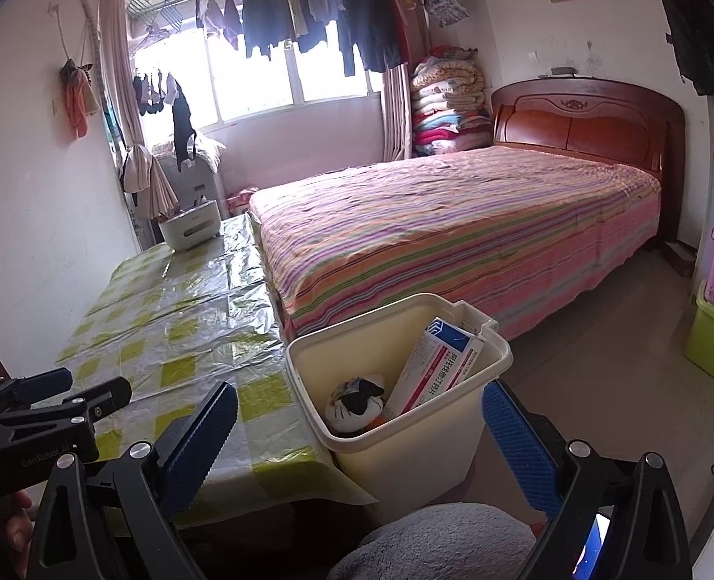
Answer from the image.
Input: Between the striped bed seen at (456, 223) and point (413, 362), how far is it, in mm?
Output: 406
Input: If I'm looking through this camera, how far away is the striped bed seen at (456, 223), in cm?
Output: 65.3
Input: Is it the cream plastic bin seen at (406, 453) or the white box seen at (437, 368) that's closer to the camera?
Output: cream plastic bin
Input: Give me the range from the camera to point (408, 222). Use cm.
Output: 68.8
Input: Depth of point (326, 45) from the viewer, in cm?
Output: 226.6
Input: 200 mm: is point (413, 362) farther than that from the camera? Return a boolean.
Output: true
